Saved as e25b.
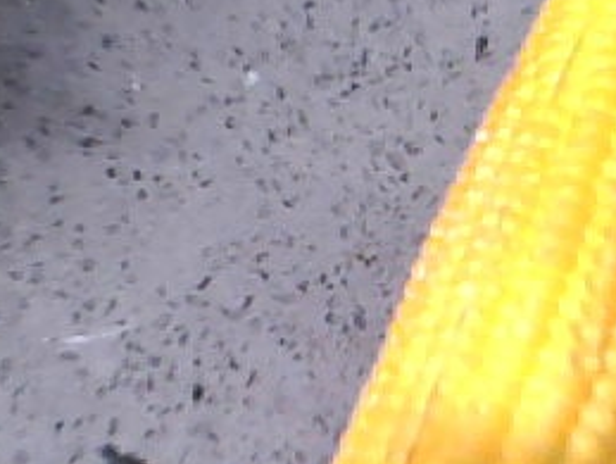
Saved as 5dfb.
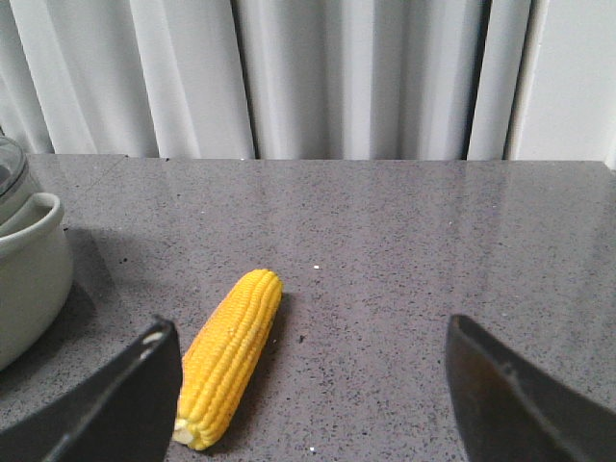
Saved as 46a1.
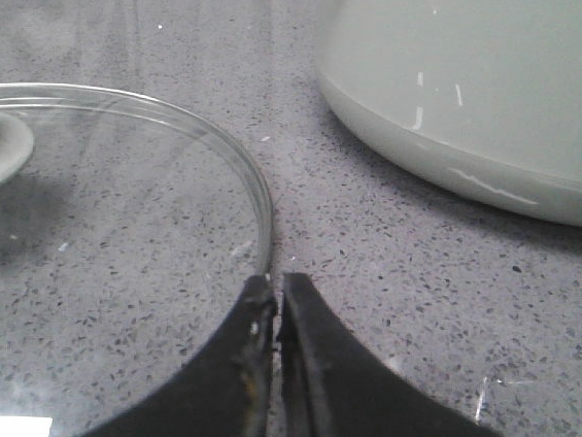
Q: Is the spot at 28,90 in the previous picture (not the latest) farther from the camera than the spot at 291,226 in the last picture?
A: Yes.
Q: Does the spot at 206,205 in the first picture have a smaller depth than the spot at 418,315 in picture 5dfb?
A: Yes.
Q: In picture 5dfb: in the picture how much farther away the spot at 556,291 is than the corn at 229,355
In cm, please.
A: About 9.9 cm.
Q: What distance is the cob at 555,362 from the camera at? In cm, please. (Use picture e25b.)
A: About 16.6 cm.
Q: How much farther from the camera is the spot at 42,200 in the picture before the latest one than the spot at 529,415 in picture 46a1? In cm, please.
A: 22.9 cm.
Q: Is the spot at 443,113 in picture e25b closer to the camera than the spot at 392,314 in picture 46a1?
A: No.
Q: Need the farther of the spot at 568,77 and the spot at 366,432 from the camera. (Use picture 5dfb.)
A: The spot at 568,77.
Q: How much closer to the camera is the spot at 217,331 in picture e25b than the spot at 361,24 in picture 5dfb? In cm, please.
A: 36.8 cm.
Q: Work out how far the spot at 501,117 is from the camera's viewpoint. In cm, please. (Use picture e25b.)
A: About 19.0 cm.
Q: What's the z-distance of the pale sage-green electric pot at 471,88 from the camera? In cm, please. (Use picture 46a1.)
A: About 18.1 cm.
